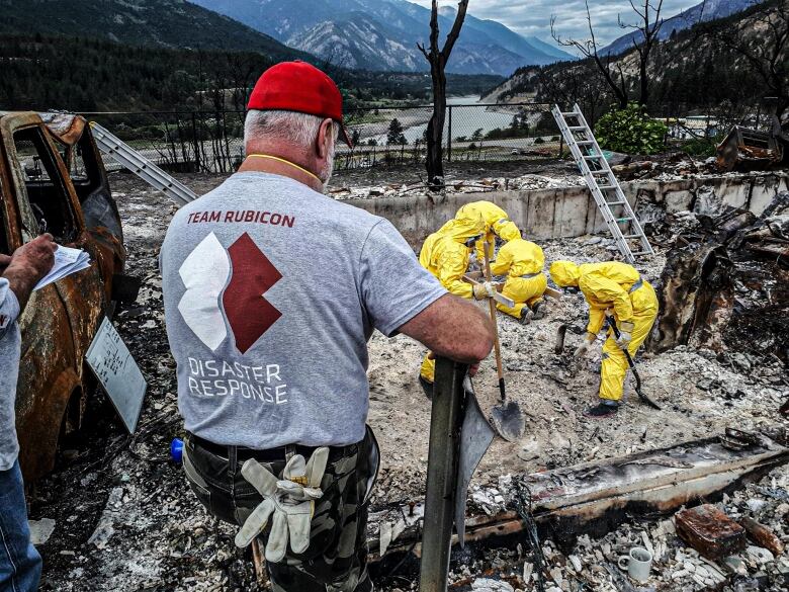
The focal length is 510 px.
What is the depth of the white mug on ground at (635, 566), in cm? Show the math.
Edge pixels: (639, 546), (639, 582)
Real size ≈ 18.0 cm
Size in pixels = 582 − 546 = 36 px
Depth = focal length × real size / size in pixels = 510 × 18.0 / 36 = 255.0 cm
